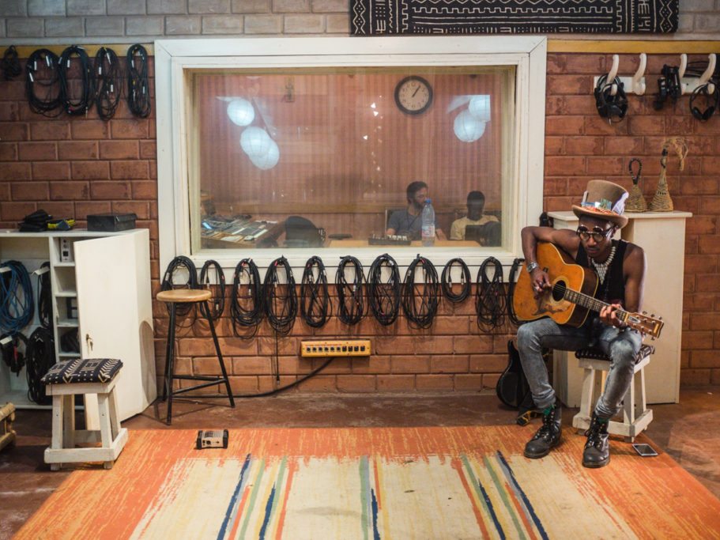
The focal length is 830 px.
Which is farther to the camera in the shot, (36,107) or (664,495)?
(36,107)

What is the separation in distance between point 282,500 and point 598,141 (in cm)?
340

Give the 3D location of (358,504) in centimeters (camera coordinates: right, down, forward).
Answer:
(-1, 118, 418)

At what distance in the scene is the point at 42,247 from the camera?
5915 millimetres

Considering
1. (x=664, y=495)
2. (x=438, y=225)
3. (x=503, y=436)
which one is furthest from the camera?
(x=438, y=225)

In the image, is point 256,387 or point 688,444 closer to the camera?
point 688,444

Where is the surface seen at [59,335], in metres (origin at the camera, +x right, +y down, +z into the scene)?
(-1.96, 0.43, 5.41)

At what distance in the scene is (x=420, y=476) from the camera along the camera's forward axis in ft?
14.9

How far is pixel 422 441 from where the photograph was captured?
200 inches

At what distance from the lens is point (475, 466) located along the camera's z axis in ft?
15.3

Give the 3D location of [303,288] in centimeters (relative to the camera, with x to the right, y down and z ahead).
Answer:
(-41, 13, 598)

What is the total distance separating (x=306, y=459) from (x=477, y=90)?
9.71 feet

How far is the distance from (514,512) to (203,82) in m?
3.71

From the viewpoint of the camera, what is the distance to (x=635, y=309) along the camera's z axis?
15.6 feet

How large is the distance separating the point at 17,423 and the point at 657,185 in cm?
470

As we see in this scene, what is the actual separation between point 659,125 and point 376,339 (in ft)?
8.29

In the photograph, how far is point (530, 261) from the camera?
5196 millimetres

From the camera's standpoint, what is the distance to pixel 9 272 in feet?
19.0

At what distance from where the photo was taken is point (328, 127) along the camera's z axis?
6100 mm

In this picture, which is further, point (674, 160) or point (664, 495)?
point (674, 160)

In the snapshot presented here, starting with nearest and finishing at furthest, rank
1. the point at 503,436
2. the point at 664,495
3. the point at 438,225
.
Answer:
the point at 664,495 → the point at 503,436 → the point at 438,225

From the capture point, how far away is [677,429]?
527 cm

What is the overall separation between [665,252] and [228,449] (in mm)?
3152
